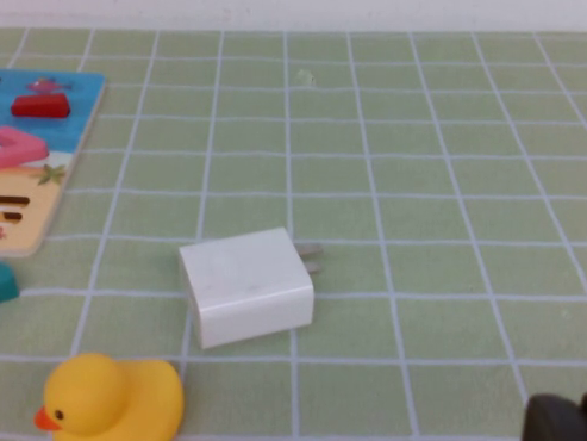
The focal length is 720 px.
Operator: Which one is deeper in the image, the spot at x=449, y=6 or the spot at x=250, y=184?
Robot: spot at x=449, y=6
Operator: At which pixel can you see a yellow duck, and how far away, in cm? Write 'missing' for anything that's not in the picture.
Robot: x=112, y=411, 27.1 centimeters
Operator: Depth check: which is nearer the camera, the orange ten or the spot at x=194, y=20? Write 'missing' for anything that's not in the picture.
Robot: missing
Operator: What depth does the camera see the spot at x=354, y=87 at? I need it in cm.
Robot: 54.1
